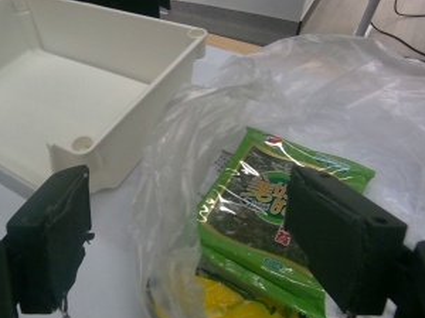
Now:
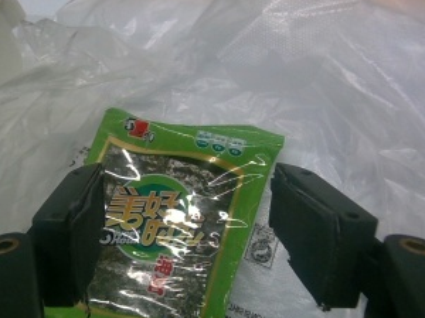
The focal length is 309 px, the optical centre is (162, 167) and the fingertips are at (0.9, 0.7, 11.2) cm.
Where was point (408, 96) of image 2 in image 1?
out of view
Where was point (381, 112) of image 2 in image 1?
out of view
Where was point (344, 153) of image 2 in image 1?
[415, 193]
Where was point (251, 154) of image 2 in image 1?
[352, 174]
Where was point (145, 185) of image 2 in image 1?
[275, 178]
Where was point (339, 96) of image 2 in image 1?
[421, 152]
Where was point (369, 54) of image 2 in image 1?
out of view
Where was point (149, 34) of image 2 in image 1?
[288, 86]
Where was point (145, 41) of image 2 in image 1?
[285, 90]
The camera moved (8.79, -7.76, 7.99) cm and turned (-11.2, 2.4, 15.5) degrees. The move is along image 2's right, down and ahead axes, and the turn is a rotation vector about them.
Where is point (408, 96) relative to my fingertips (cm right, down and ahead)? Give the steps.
In image 1: out of view, so can't triangulate
Depth by eye ≈ 15.3 cm
Right of the camera = (x − centre x) × depth ÷ focal length = (408 − 162) × 15.3 ÷ 309 = 12.2 cm
Down from the camera = (y − centre y) × depth ÷ focal length = (96 − 167) × 15.3 ÷ 309 = -3.5 cm
Offset = (right, down, depth) − fingertips = (12.2, -3.5, 15.3) − (0.9, 0.7, 11.2) = (11.3, -4.2, 4.1) cm
Is that point where the fingertips would close? no
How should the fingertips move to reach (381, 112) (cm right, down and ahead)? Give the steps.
In image 1: out of view, so can't triangulate
Depth by eye ≈ 15.7 cm
Right of the camera ≈ 11.3 cm
Down from the camera ≈ -2.8 cm
Offset = (right, down, depth) − fingertips = (11.3, -2.8, 15.7) − (0.9, 0.7, 11.2) = (10.4, -3.5, 4.5) cm
Is that point where the fingertips would close? no
